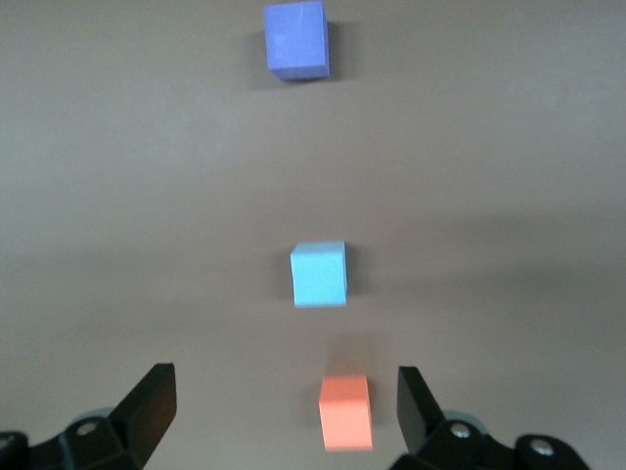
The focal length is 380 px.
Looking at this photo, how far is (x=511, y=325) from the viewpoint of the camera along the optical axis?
480mm

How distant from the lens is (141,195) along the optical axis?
1.626ft

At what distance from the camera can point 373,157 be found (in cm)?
45.5

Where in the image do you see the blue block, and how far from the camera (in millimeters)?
(320,273), 423 millimeters

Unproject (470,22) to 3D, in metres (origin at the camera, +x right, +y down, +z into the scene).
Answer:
(0.172, -0.237, 0.414)

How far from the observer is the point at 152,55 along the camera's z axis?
457 mm

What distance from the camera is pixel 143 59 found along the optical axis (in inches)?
18.06

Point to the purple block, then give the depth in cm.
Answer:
(295, 40), 37.9 cm

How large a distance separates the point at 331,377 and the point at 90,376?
14.26 inches

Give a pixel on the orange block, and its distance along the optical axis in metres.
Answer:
(344,412), 0.469 metres

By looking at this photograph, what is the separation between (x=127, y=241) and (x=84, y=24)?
271 mm

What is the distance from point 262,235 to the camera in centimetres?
49.0

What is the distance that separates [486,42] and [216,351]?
51.3cm

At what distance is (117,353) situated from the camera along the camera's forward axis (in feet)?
1.806

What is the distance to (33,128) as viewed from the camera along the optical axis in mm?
492

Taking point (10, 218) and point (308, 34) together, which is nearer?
point (308, 34)

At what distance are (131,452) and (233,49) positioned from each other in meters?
0.441

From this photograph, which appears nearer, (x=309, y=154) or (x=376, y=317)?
(x=309, y=154)

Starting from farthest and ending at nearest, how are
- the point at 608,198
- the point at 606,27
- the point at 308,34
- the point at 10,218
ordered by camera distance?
the point at 10,218
the point at 608,198
the point at 606,27
the point at 308,34

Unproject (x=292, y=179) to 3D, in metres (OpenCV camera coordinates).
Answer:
(-0.028, -0.071, 0.471)
